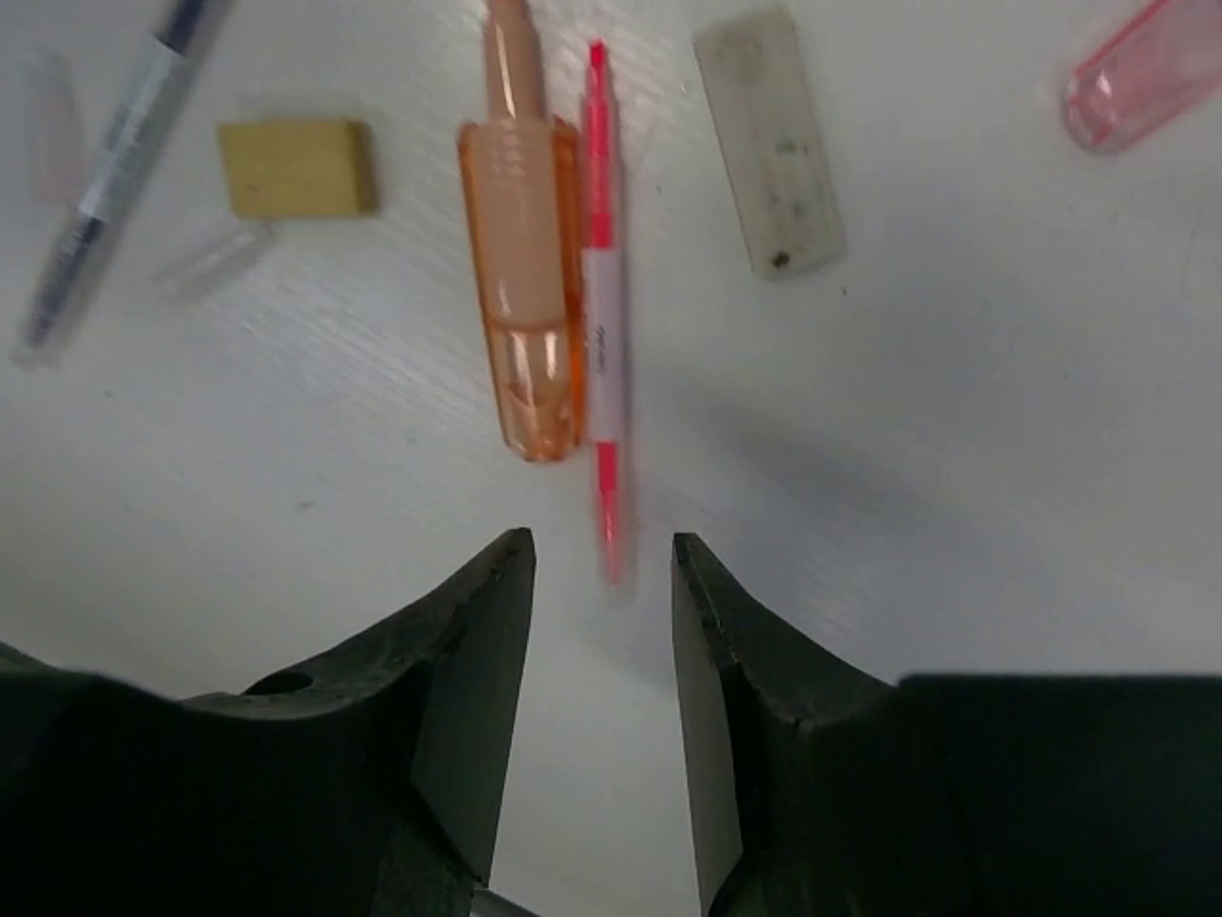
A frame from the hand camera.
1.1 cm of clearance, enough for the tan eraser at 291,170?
no
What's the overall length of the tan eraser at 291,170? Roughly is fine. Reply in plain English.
Along its longest axis, the tan eraser at 291,170 measures 3 cm.
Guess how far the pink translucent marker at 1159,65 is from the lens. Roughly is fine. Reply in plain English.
In this image, the depth of the pink translucent marker at 1159,65 is roughly 15 cm.
